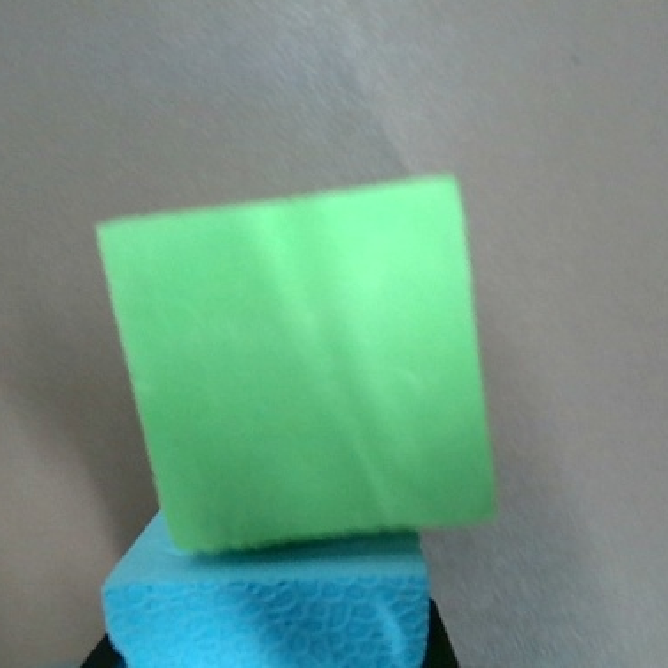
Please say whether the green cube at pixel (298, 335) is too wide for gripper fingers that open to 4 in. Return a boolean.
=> false
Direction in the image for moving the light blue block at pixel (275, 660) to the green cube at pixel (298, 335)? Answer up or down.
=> up
